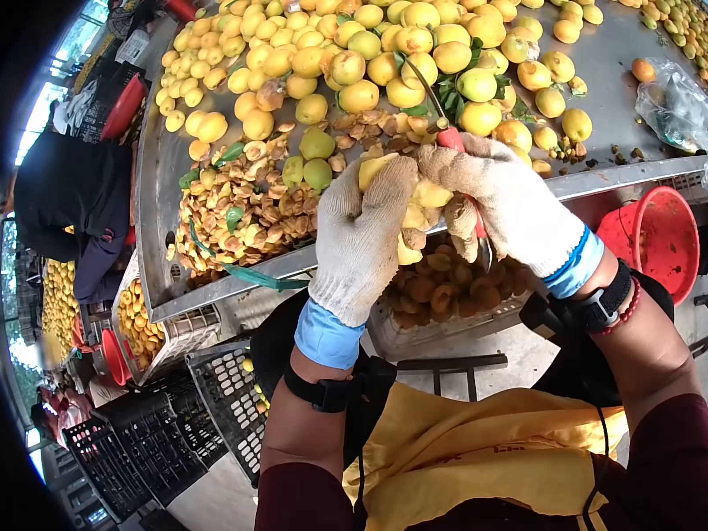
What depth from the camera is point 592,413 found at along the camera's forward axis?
195 millimetres

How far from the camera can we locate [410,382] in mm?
751

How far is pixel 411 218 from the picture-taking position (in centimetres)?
19.8

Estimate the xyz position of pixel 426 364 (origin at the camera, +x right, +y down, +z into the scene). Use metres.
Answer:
(0.195, 0.277, 0.707)

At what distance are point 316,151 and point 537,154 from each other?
29.8 cm

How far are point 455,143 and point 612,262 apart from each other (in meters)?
0.161

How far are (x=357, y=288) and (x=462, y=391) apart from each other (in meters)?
0.676

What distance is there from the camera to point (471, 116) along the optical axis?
0.878ft

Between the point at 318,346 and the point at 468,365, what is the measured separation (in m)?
0.624

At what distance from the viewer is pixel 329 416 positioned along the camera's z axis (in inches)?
9.35

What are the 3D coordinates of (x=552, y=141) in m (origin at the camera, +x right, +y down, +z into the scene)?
(0.241, -0.162, 0.250)

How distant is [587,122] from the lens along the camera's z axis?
0.220 m

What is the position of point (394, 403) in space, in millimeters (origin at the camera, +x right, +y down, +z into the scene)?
(49, 188, 337)

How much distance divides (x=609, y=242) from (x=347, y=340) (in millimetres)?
724

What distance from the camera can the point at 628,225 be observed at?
1.249ft

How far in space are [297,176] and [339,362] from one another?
0.809 ft

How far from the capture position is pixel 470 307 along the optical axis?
20.77 inches

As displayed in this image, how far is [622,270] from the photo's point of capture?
141 millimetres
